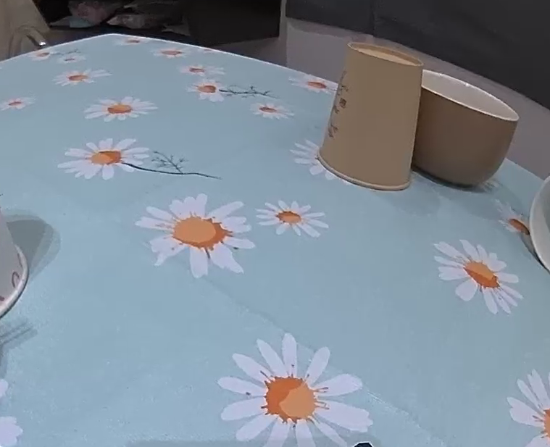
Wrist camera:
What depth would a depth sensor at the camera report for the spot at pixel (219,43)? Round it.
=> 96 centimetres.
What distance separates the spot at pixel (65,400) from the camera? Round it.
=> 13 centimetres.
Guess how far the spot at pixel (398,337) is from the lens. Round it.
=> 19 centimetres.
